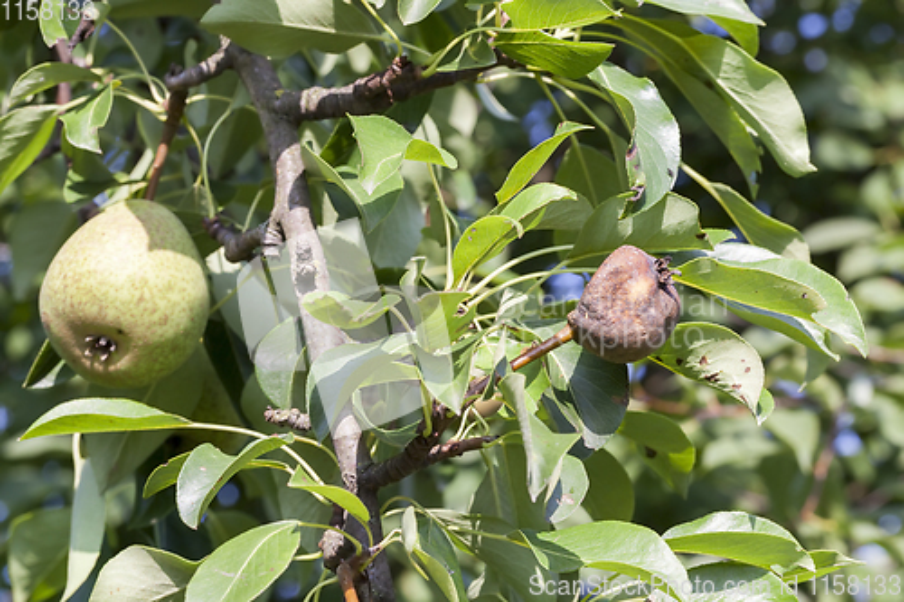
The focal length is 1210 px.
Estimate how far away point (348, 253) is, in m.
0.515
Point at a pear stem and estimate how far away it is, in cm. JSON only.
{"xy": [525, 358], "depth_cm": 41.3}
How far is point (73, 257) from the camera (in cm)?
49.0
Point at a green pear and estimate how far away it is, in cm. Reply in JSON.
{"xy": [125, 297], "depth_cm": 48.2}
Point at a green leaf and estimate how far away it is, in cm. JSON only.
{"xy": [736, 87], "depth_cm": 49.2}
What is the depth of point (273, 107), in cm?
50.3
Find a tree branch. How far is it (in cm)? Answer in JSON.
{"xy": [371, 91], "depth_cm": 47.4}
